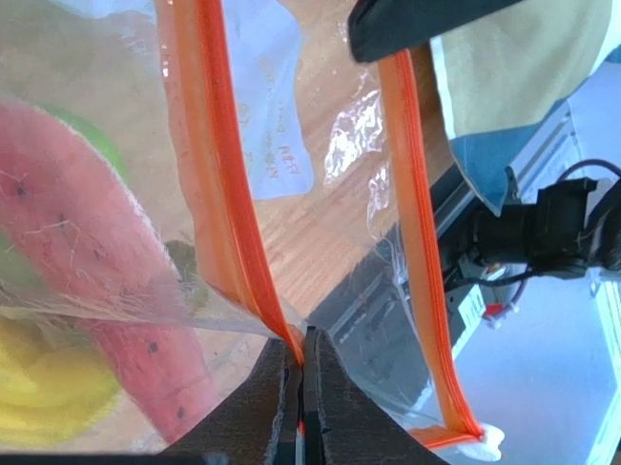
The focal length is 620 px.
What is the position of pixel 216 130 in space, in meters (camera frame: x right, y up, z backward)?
(-0.019, 0.020, -0.123)

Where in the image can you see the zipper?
(205,159)

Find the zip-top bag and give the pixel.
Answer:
(16, 88)

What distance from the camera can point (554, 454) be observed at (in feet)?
2.721

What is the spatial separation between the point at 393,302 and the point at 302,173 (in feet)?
0.529

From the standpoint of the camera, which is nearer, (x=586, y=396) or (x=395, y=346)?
(x=395, y=346)

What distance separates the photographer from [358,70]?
540mm

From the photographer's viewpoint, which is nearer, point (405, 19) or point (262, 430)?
point (262, 430)

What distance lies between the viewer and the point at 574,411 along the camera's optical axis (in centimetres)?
88.0

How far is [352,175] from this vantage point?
532 millimetres

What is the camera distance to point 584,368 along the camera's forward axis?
90.4 cm

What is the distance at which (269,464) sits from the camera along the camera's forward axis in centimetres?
7.1

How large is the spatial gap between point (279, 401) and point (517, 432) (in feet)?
2.410

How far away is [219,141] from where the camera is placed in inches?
4.88

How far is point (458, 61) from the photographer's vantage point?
0.551 m

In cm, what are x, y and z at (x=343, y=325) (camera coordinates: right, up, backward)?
(2.8, -8.0, -52.6)

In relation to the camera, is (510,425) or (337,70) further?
(510,425)

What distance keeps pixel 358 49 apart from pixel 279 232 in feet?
1.045

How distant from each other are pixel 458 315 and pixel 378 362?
5.36 inches
